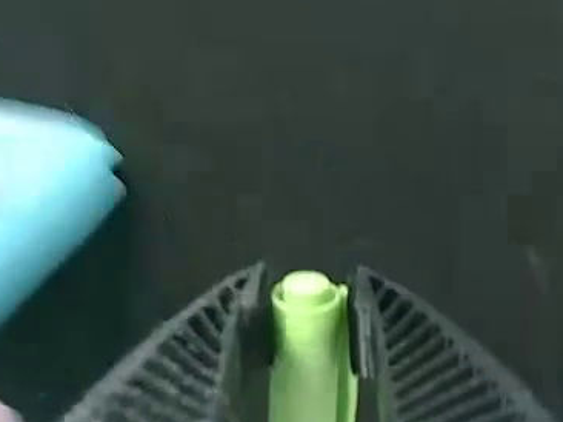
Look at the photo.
camera to the green marker located at 309,387 distance pls
Use millimetres. Format: JSON
=> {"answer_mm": 129}
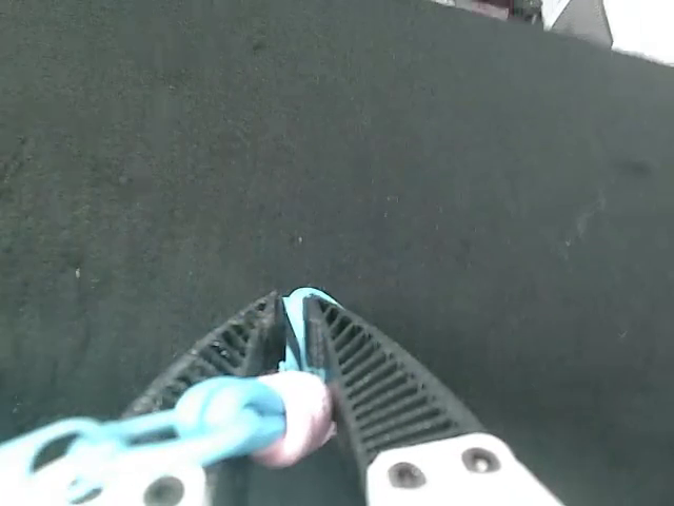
camera to the pink bead located at 297,416 distance pls
Use millimetres. Format: JSON
=> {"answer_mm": 99}
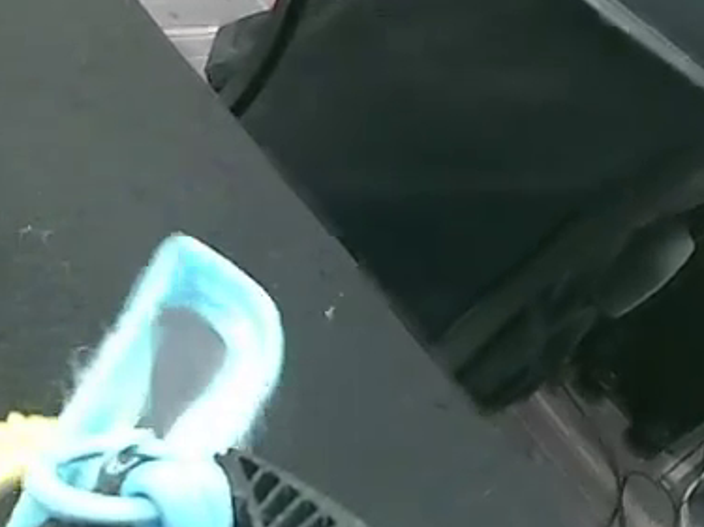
camera to the surface at 201,137 distance pls
Use millimetres. Format: JSON
=> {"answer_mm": 570}
